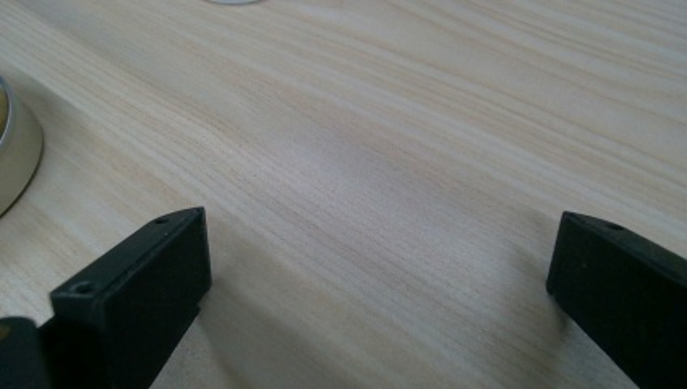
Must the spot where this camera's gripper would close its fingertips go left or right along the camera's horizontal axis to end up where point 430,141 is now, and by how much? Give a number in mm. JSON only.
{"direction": "right", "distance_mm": 20}

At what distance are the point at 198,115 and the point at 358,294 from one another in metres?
0.08

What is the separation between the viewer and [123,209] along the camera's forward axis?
0.11 m

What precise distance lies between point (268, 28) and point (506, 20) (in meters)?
0.10

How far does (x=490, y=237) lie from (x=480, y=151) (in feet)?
0.10

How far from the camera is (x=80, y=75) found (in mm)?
132

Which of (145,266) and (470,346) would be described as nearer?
(145,266)

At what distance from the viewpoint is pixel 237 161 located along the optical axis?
0.11 metres

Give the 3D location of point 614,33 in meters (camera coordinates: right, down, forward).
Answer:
(0.113, -0.067, 0.145)

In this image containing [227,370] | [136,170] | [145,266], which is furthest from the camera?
[136,170]

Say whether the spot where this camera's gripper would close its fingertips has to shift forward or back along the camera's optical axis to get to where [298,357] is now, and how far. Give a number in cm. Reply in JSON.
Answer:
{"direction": "back", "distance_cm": 2.5}

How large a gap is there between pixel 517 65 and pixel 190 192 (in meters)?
0.13

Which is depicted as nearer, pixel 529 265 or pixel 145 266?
pixel 145 266

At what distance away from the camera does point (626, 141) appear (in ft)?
0.39

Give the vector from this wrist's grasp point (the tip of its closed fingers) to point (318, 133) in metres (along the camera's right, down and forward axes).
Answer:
(-0.017, -0.027, 0.007)

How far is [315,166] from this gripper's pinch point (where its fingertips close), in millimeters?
24

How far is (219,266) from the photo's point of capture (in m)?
0.10

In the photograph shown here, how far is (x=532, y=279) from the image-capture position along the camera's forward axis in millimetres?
97

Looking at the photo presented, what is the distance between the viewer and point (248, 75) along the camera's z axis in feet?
0.43

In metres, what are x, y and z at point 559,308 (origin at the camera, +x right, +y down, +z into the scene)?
(0.058, 0.031, 0.094)

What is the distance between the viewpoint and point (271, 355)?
0.287 feet

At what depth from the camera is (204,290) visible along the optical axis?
0.09m

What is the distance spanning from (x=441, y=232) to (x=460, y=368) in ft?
0.12

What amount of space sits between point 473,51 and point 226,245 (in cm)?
11.8

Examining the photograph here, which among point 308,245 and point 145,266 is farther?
point 308,245

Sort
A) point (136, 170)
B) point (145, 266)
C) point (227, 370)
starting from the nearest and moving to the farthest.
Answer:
point (145, 266)
point (227, 370)
point (136, 170)

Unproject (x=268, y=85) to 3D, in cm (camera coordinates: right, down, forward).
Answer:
(-2.8, -4.0, 13.0)
